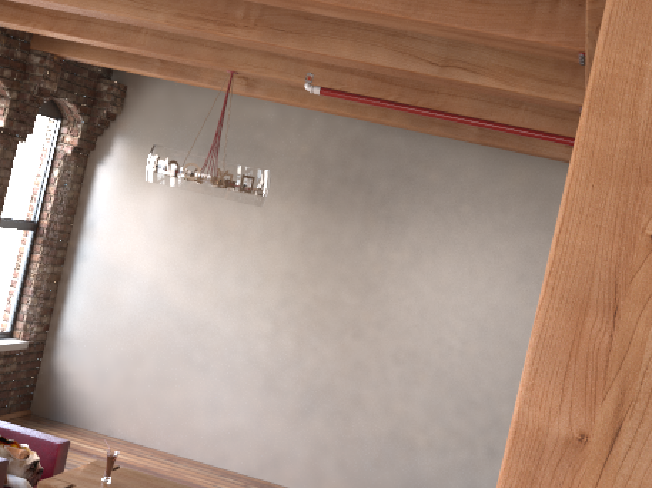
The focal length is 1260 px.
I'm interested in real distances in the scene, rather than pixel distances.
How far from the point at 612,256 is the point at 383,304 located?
925 centimetres

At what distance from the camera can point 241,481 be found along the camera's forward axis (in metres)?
10.8

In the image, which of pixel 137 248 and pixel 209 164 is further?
pixel 137 248

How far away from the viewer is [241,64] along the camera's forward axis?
26.0 ft

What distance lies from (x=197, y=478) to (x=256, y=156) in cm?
284

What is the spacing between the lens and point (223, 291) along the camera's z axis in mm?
11221

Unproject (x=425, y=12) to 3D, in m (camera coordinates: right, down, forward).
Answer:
(0.37, -0.87, 4.73)

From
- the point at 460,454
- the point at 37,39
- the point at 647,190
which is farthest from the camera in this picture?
the point at 460,454

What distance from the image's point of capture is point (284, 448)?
436 inches

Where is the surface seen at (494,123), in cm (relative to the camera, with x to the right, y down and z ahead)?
(92, -67, 698)

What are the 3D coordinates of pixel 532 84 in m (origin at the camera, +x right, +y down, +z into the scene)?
(0.99, -0.77, 6.10)

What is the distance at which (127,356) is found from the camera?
11378 mm

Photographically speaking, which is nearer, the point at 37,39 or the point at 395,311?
the point at 37,39

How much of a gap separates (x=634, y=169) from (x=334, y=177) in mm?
9370

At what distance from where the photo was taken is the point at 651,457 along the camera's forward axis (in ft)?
5.54

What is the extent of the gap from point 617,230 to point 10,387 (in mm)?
9908

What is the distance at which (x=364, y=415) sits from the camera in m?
10.9

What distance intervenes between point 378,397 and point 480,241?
5.21 feet

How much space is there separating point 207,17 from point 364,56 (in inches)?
33.4

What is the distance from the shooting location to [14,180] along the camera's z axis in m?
10.6

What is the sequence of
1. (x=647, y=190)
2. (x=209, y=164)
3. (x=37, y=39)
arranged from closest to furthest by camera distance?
(x=647, y=190), (x=209, y=164), (x=37, y=39)

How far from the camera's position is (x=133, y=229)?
11.4 m
